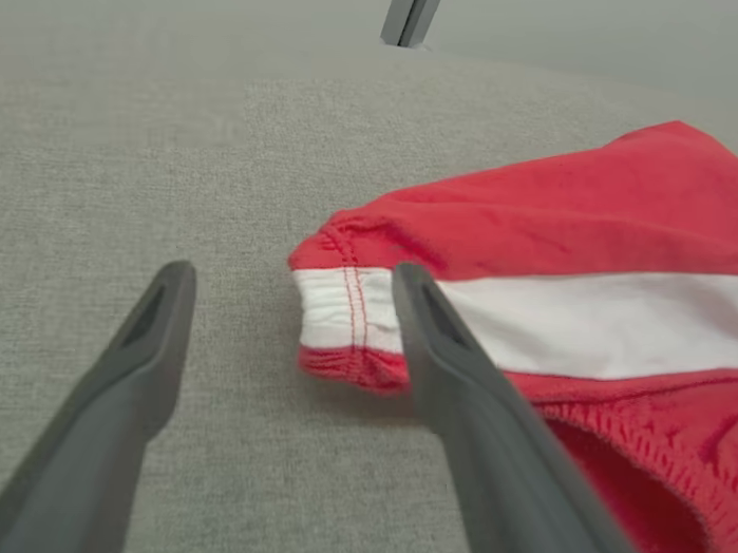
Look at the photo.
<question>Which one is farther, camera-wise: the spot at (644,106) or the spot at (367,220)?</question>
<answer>The spot at (644,106).</answer>
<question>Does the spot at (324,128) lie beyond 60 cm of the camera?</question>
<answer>No.</answer>
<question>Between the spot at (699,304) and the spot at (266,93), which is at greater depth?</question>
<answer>The spot at (266,93).</answer>
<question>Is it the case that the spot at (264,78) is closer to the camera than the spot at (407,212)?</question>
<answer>No.</answer>
